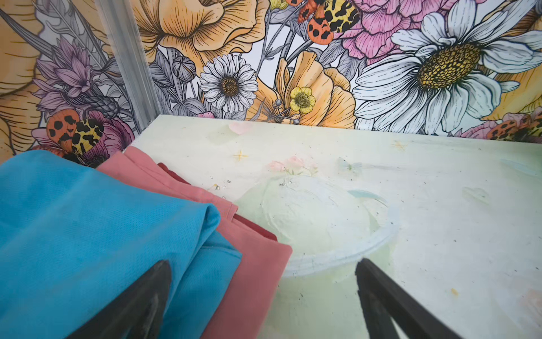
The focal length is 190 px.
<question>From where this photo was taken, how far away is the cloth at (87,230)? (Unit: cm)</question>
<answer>roughly 12.8 centimetres</answer>
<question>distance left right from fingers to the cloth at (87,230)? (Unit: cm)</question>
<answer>left 11.8 centimetres</answer>
